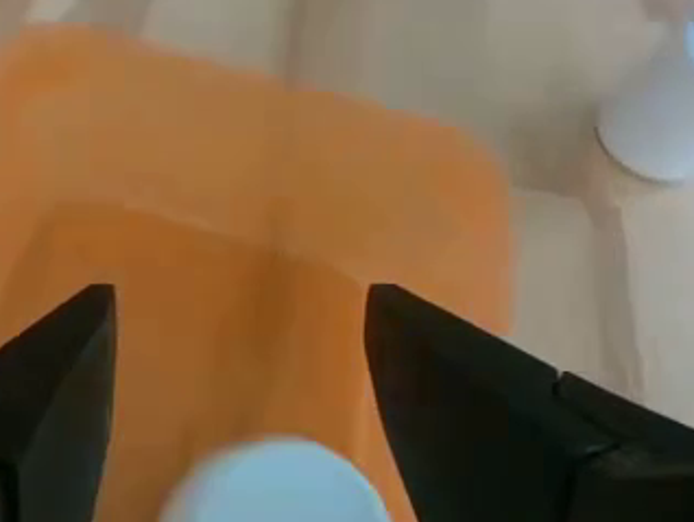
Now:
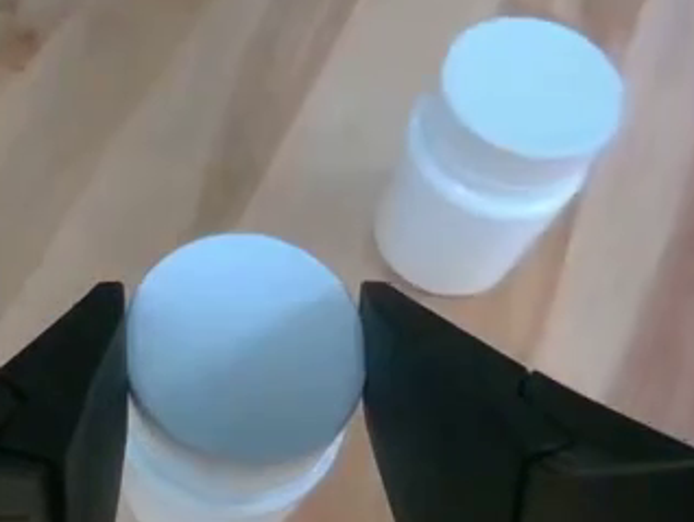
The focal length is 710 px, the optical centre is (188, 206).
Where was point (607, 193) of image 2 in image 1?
out of view
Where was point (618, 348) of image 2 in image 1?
out of view
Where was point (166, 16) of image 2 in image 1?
out of view
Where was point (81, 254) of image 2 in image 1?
out of view
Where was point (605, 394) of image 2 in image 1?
out of view
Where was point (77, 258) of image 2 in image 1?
out of view
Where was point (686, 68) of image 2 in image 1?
out of view
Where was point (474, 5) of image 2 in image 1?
out of view
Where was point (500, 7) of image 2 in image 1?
out of view
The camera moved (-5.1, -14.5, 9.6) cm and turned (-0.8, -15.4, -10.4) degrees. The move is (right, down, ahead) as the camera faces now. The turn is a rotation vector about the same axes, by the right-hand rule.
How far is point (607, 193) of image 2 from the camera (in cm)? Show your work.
In image 1: out of view, so can't triangulate
Estimated depth: about 20.5 cm
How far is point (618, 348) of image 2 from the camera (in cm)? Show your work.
In image 1: out of view, so can't triangulate
Estimated depth: about 18.3 cm
